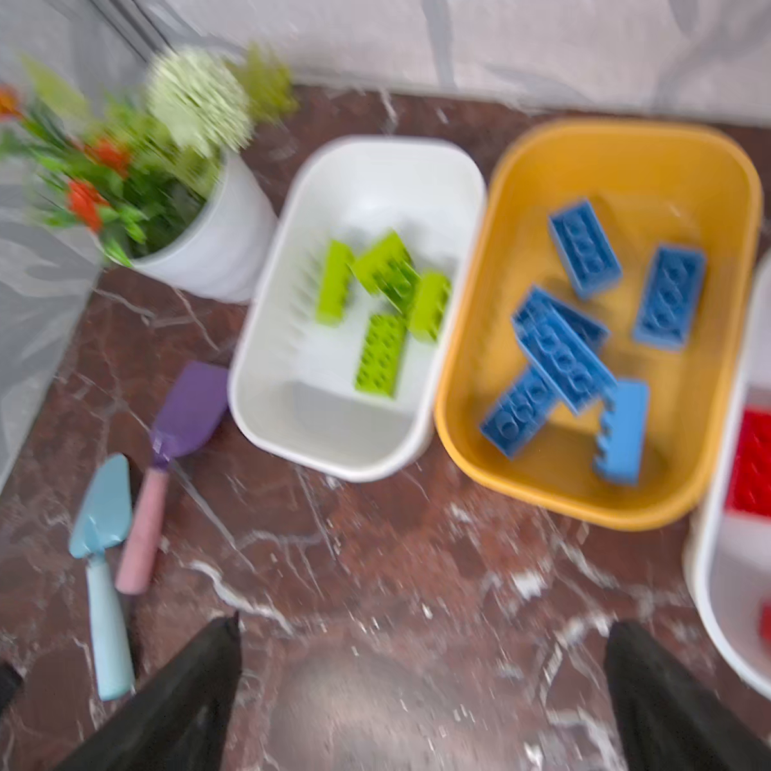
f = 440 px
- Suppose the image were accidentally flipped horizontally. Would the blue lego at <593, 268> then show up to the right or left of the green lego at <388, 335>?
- Left
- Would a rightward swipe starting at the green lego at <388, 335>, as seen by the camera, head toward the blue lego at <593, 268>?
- Yes
